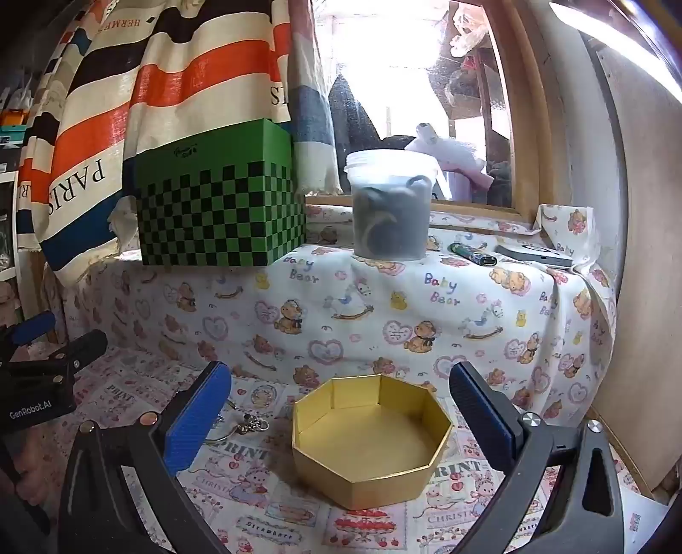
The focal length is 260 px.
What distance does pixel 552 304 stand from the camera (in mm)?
211

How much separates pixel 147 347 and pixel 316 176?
13.44 inches

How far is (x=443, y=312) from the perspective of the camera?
22.8cm

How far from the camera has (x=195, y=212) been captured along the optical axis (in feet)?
0.706

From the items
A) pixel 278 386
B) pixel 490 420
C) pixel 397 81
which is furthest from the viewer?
pixel 397 81

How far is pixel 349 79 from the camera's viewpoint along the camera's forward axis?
0.510m

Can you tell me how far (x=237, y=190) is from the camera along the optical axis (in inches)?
8.01

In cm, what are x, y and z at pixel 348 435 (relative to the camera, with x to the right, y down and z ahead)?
(0.6, 13.2, 20.8)

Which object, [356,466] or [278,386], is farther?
[278,386]

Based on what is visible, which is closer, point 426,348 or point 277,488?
point 277,488

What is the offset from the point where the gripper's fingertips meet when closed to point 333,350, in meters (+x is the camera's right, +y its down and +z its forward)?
(-0.009, 0.028, 0.131)

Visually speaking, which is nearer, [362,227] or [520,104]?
[362,227]

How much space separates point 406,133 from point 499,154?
20.1 centimetres

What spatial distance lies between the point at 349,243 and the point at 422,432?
23.8 cm

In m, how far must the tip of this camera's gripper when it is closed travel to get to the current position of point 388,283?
0.117

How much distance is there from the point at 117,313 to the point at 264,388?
0.284 metres

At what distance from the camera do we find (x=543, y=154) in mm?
283

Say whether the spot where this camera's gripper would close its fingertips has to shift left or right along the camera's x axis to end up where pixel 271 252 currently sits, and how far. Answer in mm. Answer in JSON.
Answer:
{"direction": "left", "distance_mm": 64}

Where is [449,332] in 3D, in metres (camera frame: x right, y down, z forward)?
(0.105, 0.044, 0.237)

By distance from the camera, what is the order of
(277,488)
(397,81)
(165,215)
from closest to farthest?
1. (277,488)
2. (165,215)
3. (397,81)

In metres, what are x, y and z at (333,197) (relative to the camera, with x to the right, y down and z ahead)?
(-0.012, -0.127, 0.357)

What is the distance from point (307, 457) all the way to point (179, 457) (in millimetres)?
109

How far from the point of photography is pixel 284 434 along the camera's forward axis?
20.6 cm

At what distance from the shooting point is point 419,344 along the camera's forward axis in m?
0.248

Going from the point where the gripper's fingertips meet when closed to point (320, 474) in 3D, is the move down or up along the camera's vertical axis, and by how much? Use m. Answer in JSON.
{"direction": "down", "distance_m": 0.085}

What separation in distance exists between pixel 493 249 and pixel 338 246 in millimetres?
205

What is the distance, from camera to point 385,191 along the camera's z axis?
22.6 cm
